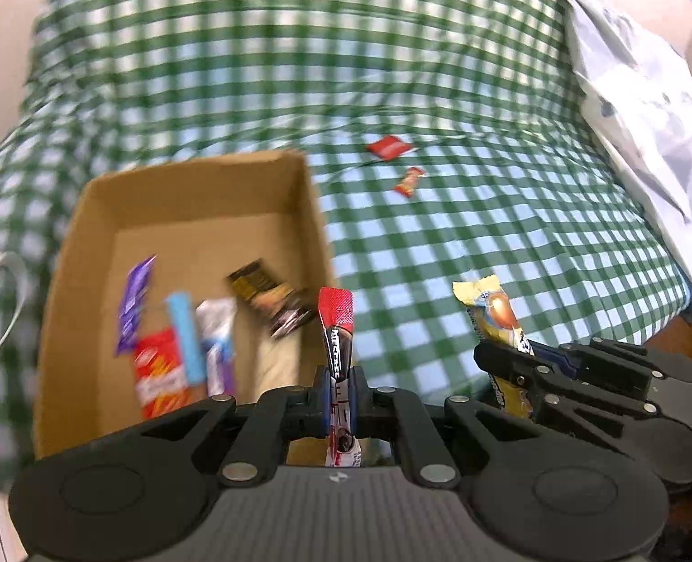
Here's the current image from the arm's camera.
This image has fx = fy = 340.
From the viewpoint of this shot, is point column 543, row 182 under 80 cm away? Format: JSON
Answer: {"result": true}
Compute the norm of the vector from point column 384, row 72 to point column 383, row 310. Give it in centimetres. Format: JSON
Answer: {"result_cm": 49.4}
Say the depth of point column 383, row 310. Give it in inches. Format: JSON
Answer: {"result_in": 16.4}
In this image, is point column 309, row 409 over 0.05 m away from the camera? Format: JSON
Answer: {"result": true}
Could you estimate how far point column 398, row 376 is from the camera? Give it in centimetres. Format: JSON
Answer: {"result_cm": 36.9}
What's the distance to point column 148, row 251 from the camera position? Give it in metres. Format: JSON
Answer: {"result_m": 0.388}
